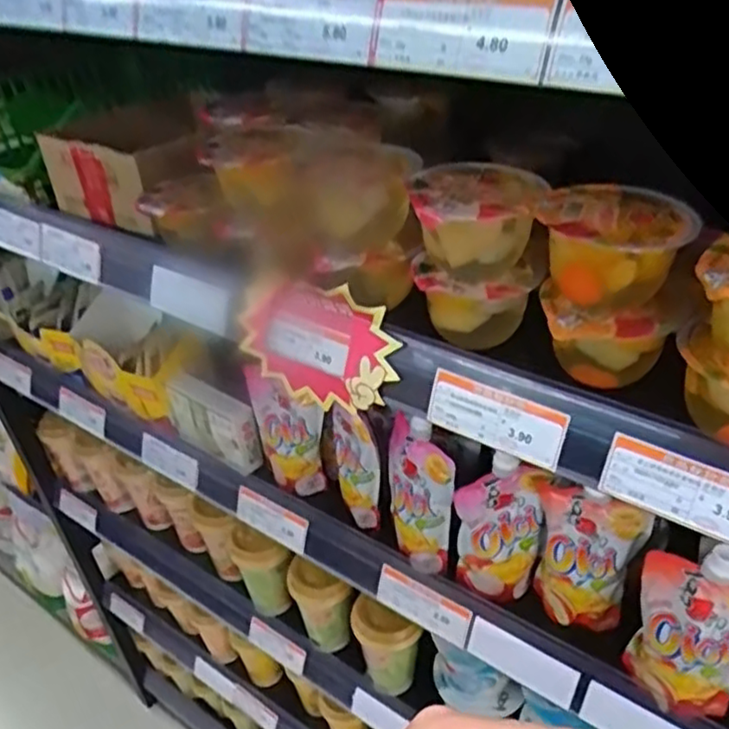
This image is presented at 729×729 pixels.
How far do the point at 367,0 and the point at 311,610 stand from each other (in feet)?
2.151

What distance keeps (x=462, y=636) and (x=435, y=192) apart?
385 mm

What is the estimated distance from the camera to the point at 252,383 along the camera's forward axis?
2.129ft

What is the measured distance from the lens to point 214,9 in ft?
1.342

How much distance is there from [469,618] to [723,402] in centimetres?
31.3

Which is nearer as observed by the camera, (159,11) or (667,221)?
(667,221)

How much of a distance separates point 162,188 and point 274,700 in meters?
0.818

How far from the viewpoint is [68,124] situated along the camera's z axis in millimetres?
676

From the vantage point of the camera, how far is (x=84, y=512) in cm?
108.5

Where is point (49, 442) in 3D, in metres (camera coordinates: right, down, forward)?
(-0.467, 0.116, 1.020)

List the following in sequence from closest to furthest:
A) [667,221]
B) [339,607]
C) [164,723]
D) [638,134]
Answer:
[667,221] → [638,134] → [339,607] → [164,723]

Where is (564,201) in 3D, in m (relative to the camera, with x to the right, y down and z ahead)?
(0.119, -0.097, 0.402)

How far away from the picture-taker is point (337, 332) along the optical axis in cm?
49.1

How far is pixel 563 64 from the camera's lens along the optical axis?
298mm

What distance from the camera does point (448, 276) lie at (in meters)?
0.450

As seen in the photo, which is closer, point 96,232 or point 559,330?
point 559,330

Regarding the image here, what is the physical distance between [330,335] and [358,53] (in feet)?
0.647

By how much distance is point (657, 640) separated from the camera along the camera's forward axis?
0.477 m

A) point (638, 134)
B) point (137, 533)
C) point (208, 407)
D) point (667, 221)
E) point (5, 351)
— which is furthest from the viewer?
point (137, 533)

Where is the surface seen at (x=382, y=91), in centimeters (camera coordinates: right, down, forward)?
(1.7, -24.8, 62.1)

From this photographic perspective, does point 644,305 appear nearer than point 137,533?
Yes

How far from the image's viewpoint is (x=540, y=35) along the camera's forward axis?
301 mm

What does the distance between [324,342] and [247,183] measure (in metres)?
0.140
